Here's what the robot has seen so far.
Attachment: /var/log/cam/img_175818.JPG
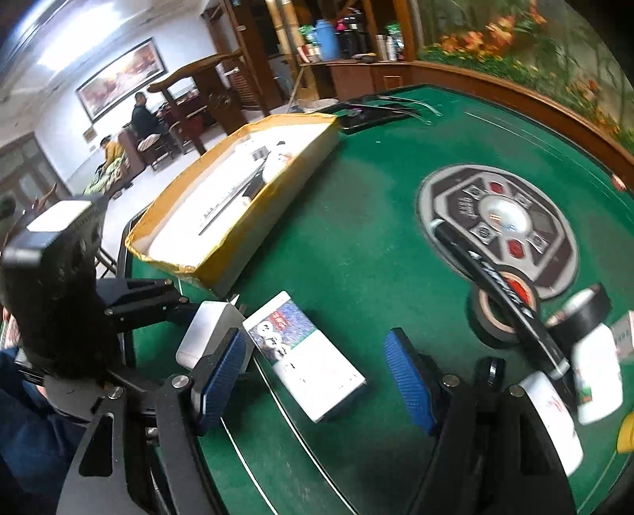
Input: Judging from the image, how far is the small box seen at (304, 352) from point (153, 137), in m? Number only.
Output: 3.954
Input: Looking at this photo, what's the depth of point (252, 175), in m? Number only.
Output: 0.313
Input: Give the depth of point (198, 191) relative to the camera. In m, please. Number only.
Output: 0.326
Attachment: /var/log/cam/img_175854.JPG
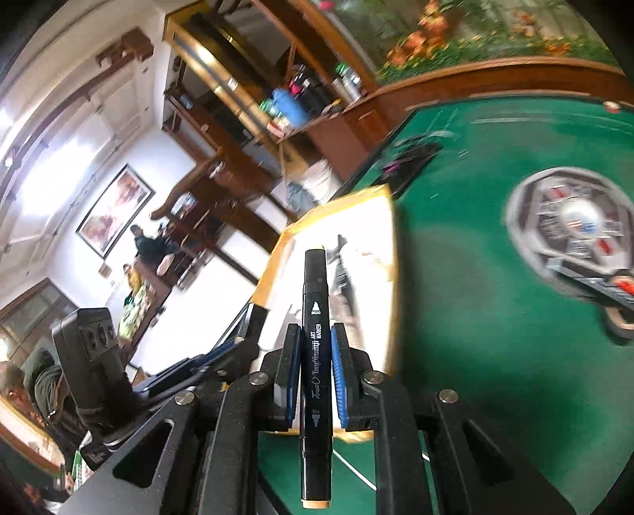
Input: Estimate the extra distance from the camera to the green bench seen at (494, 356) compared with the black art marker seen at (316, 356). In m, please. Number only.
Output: 0.033
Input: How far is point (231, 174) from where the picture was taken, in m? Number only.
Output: 3.371
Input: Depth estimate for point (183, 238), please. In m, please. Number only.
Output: 3.162
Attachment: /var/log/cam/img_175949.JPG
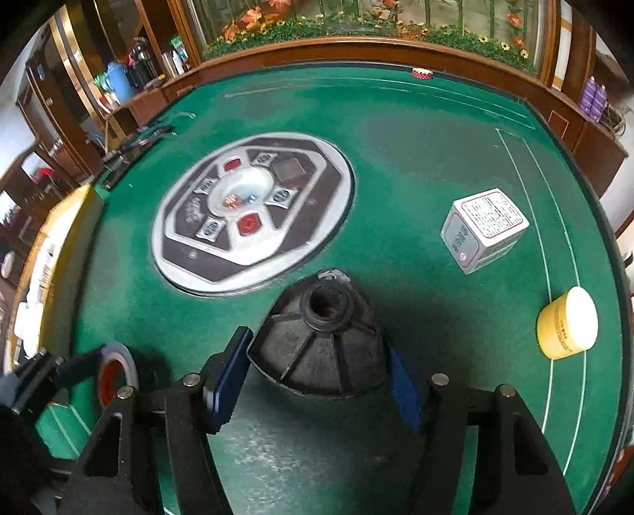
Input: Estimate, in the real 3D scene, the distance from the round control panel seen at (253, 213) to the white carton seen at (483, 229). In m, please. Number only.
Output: 0.165
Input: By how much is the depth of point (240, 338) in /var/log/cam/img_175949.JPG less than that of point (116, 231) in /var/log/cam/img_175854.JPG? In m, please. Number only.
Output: 3.381
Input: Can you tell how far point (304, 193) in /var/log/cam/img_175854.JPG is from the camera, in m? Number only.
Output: 2.063
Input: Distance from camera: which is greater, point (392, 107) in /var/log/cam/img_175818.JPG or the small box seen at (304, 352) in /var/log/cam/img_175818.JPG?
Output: point (392, 107) in /var/log/cam/img_175818.JPG
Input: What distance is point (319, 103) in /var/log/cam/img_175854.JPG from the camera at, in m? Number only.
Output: 1.394
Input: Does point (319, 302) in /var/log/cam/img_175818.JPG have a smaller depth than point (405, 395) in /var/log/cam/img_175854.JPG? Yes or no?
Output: No.
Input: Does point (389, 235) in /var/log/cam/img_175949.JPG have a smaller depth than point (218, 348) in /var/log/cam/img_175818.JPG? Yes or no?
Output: No.
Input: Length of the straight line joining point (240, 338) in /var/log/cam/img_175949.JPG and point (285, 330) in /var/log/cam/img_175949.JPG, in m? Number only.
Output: 0.022
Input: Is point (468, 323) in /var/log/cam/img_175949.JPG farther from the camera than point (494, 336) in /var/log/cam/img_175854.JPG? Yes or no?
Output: No.
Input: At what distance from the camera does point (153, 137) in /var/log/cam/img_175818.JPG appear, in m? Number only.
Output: 2.611
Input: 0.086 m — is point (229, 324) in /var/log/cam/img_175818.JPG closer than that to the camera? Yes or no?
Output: No.
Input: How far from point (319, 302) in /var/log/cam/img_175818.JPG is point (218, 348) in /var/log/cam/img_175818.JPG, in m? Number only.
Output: 0.103
